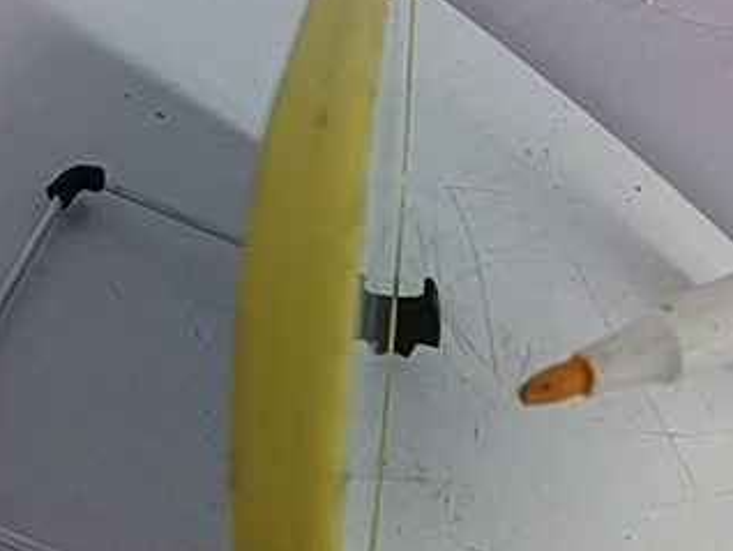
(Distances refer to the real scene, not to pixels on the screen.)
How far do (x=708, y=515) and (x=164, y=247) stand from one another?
1.039ft

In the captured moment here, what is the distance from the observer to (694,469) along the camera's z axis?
0.415 metres

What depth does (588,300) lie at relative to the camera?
0.466 m

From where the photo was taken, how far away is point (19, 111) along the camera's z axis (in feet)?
1.063

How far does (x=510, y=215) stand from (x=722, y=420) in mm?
192

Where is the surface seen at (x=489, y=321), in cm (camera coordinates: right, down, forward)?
(6.3, 2.4, 40.1)

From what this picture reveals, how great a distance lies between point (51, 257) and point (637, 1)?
1.881 feet

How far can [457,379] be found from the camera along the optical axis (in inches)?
14.17

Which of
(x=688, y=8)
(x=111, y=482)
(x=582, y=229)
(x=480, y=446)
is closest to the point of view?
(x=111, y=482)

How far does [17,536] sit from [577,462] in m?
0.257

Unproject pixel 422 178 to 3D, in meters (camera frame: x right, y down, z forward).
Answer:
(0.033, -0.057, 0.459)

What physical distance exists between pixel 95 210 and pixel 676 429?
0.337m

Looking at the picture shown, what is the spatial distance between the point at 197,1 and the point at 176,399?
29.2 centimetres

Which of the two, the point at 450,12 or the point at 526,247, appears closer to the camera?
the point at 526,247

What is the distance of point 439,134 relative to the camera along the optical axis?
504mm

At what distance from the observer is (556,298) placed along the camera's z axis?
449 millimetres

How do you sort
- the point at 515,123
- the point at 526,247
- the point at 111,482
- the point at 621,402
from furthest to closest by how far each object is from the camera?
the point at 515,123, the point at 526,247, the point at 621,402, the point at 111,482

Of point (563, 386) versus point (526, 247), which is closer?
point (563, 386)

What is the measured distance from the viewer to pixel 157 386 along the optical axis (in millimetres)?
274

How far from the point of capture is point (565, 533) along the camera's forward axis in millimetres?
331

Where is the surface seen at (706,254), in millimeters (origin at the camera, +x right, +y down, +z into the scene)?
(289, -15, 625)

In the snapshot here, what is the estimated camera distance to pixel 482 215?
466 millimetres

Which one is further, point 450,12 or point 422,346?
point 450,12
